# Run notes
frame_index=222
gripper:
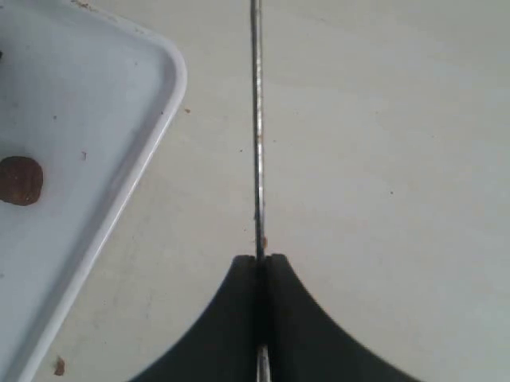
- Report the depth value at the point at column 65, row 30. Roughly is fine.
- Around 26 centimeters.
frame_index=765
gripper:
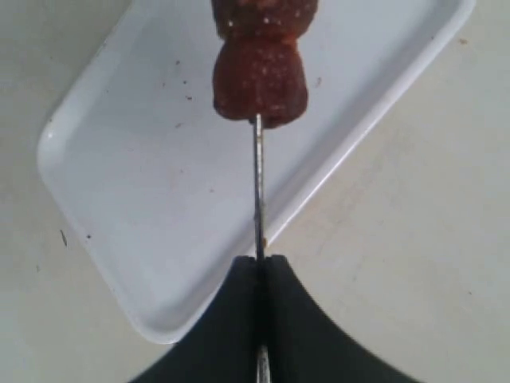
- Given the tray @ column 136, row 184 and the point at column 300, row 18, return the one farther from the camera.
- The tray @ column 136, row 184.
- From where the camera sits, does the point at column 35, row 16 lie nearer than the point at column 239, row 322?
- No.
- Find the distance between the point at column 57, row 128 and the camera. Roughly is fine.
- Around 29 centimeters.
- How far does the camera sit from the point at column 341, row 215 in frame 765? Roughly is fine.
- Around 20 centimeters.
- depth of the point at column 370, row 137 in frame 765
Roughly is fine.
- Around 20 centimeters.
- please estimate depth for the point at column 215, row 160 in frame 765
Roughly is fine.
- Around 23 centimeters.
